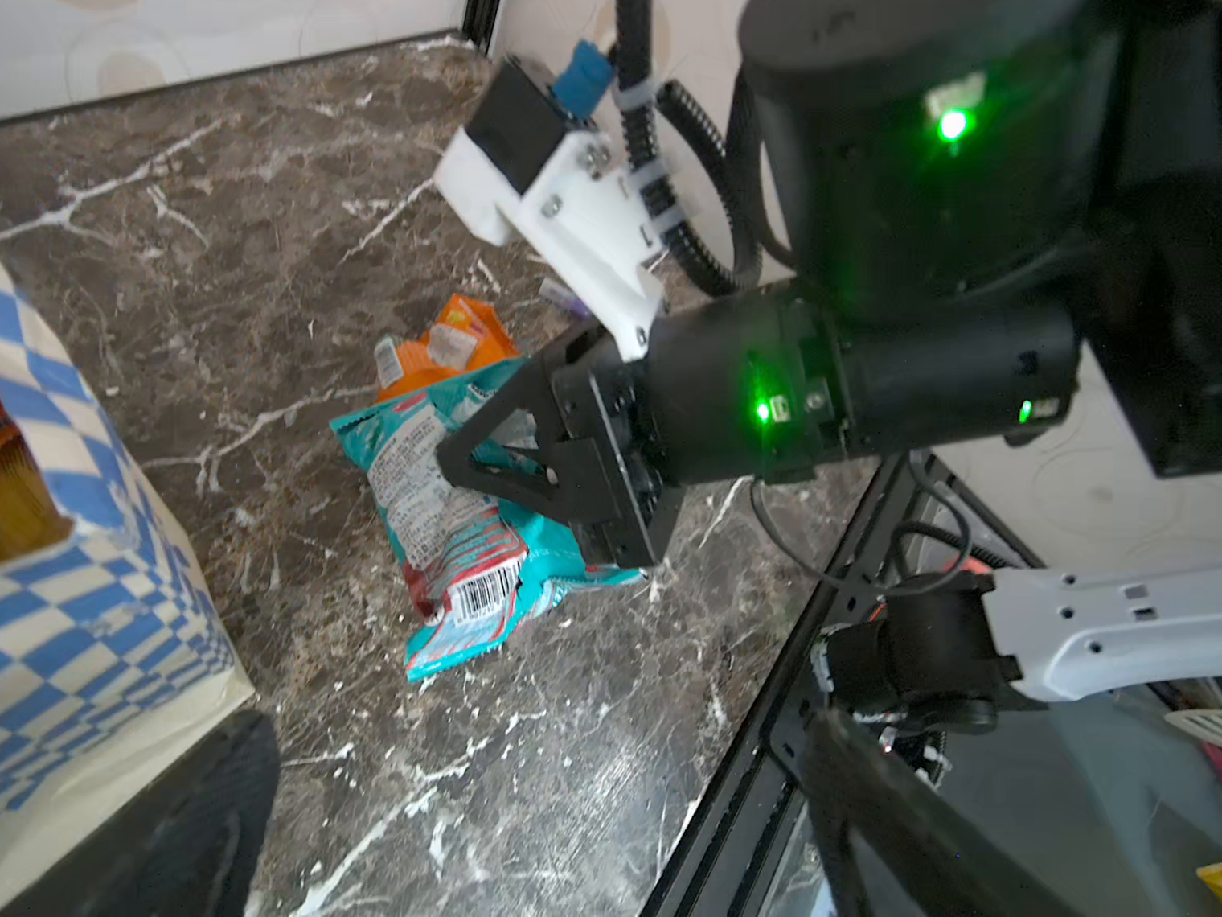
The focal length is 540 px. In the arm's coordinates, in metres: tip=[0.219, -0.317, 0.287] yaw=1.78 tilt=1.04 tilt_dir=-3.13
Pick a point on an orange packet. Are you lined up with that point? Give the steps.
Orange packet: at (469, 342)
Spot straight below the gripper: (392, 764)
Error right in the image ~ 0.016 m
Error up in the image ~ 0.260 m
Image right, in the arm's axes = (cos(yaw), sin(yaw)) = (cos(1.78), sin(1.78)) = (-0.208, 0.978)
Image up, in the arm's axes = (-sin(yaw), cos(yaw)) = (-0.978, -0.208)
Move = error right * image right + error up * image up = 0.016 * (-0.208, 0.978) + 0.260 * (-0.978, -0.208) = (-0.258, -0.038) m
Goal = tip + move = (0.219, -0.317) + (-0.258, -0.038) = (-0.039, -0.355) m
Distance to move = sqrt((-0.258)**2 + (-0.038)**2) = 0.261 m
Lined up (within 0.02 m)? 0.261 >= 0.02, so no
